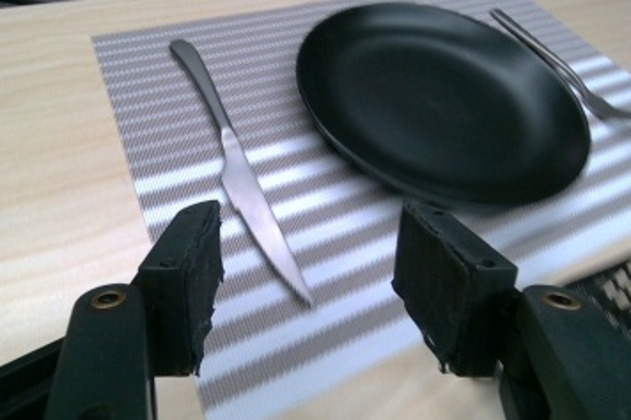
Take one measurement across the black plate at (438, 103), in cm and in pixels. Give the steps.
Actual span: about 20.5 cm
Opposite edges: (298, 59), (587, 155)
Apparent span = sqrt((587 - 298)^2 + (155 - 59)^2) = 305 px
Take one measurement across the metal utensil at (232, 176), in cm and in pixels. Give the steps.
Actual span: about 2.1 cm
Opposite edges: (221, 182), (250, 168)
Apparent span = sqrt((250 - 221)^2 + (182 - 168)^2) = 32 px
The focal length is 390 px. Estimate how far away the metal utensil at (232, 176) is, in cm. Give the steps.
Depth = focal length * actual span / apparent span = 390 * 2.1 / 32 = 25.6 cm
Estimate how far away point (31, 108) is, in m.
0.26
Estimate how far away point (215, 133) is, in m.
0.26
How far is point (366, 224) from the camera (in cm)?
23.7
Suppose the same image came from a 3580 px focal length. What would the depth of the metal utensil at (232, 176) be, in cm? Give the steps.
Depth = focal length * actual span / apparent span = 3580 * 2.1 / 32 = 234.9 cm
